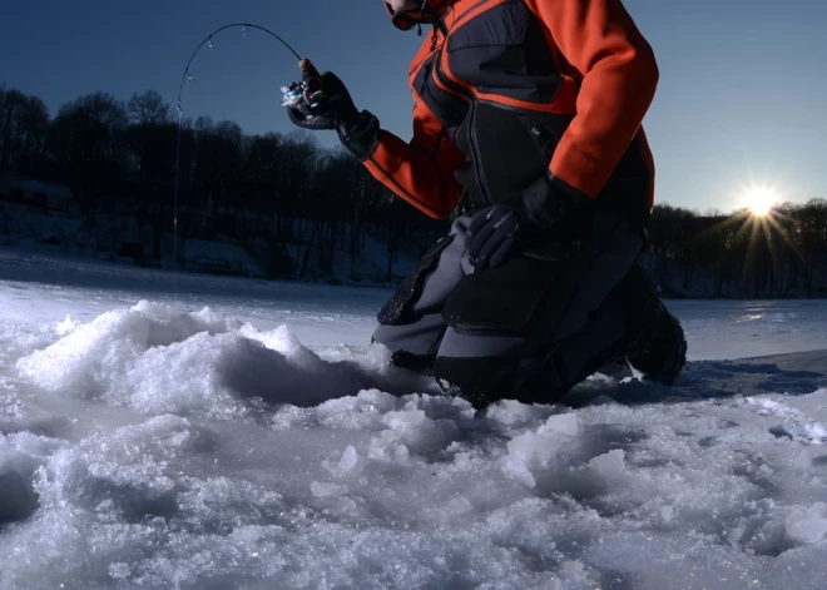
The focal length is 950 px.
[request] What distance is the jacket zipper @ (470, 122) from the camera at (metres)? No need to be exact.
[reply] 2.0
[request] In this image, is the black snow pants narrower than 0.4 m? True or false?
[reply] False
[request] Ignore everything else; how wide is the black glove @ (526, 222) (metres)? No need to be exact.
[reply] 0.1
